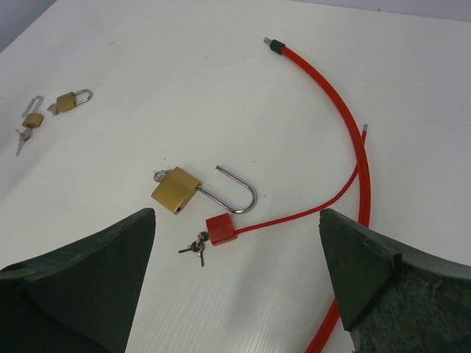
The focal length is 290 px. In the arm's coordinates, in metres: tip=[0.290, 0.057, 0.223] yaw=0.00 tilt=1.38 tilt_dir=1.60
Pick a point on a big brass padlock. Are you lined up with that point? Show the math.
Big brass padlock: at (177, 187)
Spot straight below the gripper: (271, 283)
Gap right in the picture ≈ -0.120 m
Gap up in the picture ≈ 0.127 m
Picture right, in the arm's axes = (cos(yaw), sin(yaw)) = (cos(0.00), sin(0.00)) = (1.000, 0.000)
Picture up, in the arm's axes = (-sin(yaw), cos(yaw)) = (0.000, 1.000)
Move = gap right × picture right + gap up × picture up = -0.120 × (1.000, 0.000) + 0.127 × (0.000, 1.000) = (-0.120, 0.127) m
Goal = tip + move = (0.290, 0.057) + (-0.120, 0.127) = (0.170, 0.184) m
Distance to move = √((-0.120)² + 0.127²) = 0.175 m
Lined up (within 0.02 m)? 0.175 ≥ 0.02, so no
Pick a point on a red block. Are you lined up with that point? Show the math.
Red block: at (219, 226)
Spot straight below the gripper: (271, 283)
Gap right in the picture ≈ -0.059 m
Gap up in the picture ≈ 0.067 m
Picture right, in the arm's axes = (cos(yaw), sin(yaw)) = (cos(0.00), sin(0.00)) = (1.000, 0.000)
Picture up, in the arm's axes = (-sin(yaw), cos(yaw)) = (0.000, 1.000)
Move = gap right × picture right + gap up × picture up = -0.059 × (1.000, 0.000) + 0.067 × (0.000, 1.000) = (-0.059, 0.067) m
Goal = tip + move = (0.290, 0.057) + (-0.059, 0.067) = (0.231, 0.124) m
Distance to move = √((-0.059)² + 0.067²) = 0.089 m
Lined up (within 0.02 m)? 0.089 ≥ 0.02, so no
